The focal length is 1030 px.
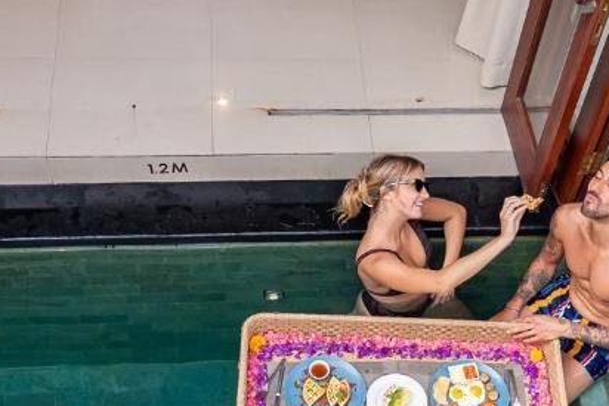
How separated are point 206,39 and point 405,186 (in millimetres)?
1806

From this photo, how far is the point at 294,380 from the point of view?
339 cm

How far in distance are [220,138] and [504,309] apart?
143 centimetres

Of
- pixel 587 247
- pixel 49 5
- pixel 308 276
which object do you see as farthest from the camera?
pixel 49 5

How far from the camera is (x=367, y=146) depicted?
4.52 m

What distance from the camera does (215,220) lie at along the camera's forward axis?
415 centimetres

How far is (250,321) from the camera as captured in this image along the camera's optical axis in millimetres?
3454

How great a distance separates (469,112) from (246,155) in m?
1.06

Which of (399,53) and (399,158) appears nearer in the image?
(399,158)

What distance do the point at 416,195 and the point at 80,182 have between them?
1496 millimetres

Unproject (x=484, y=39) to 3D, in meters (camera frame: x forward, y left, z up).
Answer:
(4.91, -0.85, 0.76)

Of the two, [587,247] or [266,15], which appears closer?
[587,247]

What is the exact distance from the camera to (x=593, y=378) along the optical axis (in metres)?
3.74

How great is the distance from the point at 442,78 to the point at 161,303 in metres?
1.70

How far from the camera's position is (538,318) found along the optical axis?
357 centimetres

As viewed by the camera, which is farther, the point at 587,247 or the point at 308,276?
the point at 308,276

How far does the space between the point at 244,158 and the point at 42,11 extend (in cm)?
137

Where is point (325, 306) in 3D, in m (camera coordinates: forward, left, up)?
(4.43, -0.09, -0.45)

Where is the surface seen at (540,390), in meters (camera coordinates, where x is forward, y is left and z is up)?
(3.47, -0.81, -0.64)

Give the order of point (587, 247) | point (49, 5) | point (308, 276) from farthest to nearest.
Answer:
1. point (49, 5)
2. point (308, 276)
3. point (587, 247)

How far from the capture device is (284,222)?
4.16 metres

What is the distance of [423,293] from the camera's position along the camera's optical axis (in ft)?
12.1

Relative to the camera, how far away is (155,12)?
513cm
